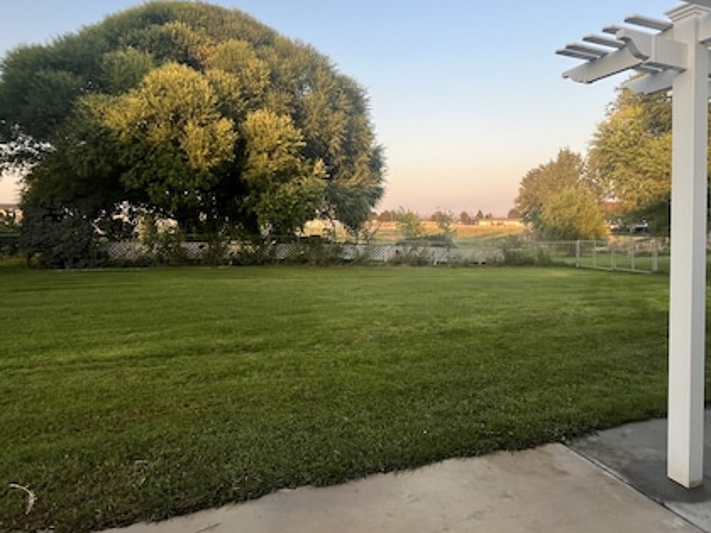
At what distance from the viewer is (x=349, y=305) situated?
306 inches

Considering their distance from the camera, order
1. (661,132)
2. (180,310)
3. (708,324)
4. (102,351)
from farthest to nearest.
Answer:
(661,132)
(180,310)
(708,324)
(102,351)

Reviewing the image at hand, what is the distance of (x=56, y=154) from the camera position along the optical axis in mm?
14529

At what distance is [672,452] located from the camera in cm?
253

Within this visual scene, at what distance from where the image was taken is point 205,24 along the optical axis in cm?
1843

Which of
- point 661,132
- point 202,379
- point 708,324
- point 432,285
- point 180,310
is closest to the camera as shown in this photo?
point 202,379

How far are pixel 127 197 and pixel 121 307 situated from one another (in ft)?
30.9

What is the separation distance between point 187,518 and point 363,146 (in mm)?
17801

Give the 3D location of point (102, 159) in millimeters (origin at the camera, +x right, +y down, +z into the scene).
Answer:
(-7231, -3094, 14378)

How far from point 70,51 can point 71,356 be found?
1569 cm

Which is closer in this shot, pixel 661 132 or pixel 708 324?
pixel 708 324

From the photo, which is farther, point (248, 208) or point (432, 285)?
point (248, 208)

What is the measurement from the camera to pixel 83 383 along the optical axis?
4028 mm

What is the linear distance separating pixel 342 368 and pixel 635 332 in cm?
354

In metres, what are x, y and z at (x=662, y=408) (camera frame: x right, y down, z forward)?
(2.07, 0.95, 3.44)

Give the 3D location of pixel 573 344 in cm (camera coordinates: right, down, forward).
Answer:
(222, 78, 516)

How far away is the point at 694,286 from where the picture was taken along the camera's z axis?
2362 mm

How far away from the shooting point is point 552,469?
2.66 metres

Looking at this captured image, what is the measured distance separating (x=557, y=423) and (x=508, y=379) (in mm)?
860

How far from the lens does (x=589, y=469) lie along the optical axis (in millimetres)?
2657

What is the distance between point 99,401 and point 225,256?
11995 mm

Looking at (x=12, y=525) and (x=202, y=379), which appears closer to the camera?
(x=12, y=525)

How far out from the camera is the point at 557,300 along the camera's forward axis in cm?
815
